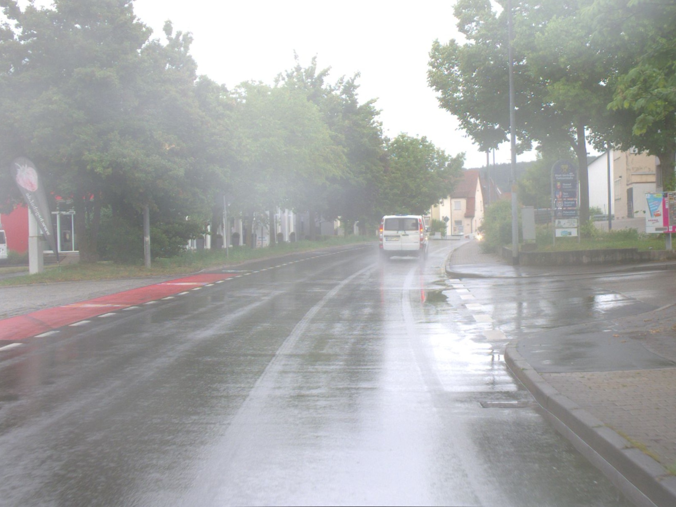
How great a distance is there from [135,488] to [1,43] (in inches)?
1423

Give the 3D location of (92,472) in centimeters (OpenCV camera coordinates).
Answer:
(-151, 133, 889)

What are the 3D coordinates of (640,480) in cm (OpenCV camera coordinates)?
(178, 133, 851)

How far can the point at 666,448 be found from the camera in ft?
30.3

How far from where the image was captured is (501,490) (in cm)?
845

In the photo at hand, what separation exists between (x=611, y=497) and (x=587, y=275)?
88.2 ft

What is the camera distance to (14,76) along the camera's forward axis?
42.0 metres

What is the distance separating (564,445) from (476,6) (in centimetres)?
3515

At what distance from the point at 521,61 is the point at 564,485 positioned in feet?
114

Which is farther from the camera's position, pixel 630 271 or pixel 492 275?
pixel 492 275

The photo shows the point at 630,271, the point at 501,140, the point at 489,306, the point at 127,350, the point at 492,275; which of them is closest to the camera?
the point at 489,306

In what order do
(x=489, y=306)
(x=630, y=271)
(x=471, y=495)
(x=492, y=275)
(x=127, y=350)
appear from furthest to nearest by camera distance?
(x=127, y=350)
(x=492, y=275)
(x=630, y=271)
(x=489, y=306)
(x=471, y=495)

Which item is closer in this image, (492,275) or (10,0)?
(492,275)

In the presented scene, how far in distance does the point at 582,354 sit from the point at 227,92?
34.5 meters

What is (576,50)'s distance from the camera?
1490 inches

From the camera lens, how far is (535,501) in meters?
8.07

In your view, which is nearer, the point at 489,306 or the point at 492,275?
the point at 489,306

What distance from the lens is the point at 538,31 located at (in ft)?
129

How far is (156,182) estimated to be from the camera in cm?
4088

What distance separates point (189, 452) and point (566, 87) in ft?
97.2

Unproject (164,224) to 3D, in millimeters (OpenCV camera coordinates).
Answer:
(-5464, -902, 45610)

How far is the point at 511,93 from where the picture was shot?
141 ft

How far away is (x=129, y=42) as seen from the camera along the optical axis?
4269cm
